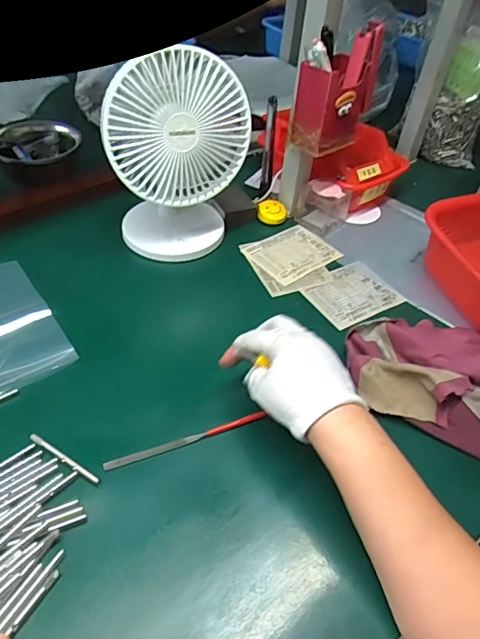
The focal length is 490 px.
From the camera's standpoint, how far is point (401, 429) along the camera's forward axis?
0.46 m

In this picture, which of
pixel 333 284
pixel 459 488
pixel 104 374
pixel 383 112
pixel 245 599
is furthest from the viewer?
pixel 383 112

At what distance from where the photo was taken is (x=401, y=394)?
475 millimetres

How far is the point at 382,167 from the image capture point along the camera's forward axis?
0.77 m

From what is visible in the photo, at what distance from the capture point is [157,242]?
63.1cm

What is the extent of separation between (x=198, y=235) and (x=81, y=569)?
1.339 ft

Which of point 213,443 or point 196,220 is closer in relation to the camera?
point 213,443

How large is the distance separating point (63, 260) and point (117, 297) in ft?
0.39

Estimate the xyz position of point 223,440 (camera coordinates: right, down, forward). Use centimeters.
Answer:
(-1.5, 11.0, 44.0)

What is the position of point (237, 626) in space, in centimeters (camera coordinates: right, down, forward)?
(-0.2, 21.5, 34.0)

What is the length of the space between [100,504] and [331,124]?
48.7 centimetres

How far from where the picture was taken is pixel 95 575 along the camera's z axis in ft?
1.17

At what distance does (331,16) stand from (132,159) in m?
0.27

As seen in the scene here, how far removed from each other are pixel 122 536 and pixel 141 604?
0.05 meters

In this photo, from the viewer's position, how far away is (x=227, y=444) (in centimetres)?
43.8

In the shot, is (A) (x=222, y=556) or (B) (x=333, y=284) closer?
(A) (x=222, y=556)

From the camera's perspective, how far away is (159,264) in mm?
622

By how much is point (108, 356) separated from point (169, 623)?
0.26m

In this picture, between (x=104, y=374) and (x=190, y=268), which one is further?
(x=190, y=268)

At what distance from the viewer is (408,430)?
1.515 ft

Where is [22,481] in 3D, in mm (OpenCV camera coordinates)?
(-179, 133, 399)

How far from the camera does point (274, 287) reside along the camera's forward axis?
60.7 centimetres

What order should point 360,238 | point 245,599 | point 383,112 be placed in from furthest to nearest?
point 383,112
point 360,238
point 245,599
